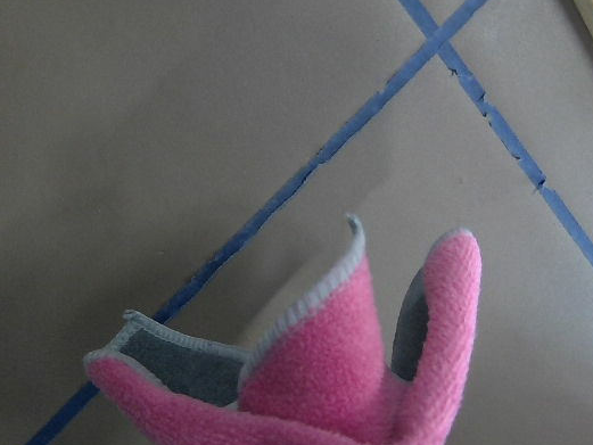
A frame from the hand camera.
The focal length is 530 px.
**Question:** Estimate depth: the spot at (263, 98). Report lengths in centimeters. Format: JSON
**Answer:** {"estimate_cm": 30}

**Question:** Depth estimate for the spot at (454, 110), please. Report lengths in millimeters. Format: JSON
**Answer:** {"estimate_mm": 329}

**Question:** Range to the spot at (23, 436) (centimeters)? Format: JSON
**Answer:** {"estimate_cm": 32}

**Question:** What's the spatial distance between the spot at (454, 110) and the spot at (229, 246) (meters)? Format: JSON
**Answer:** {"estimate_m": 0.16}

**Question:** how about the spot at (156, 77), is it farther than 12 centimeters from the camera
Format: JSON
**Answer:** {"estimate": true}

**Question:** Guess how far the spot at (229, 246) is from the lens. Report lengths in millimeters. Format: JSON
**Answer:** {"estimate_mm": 316}

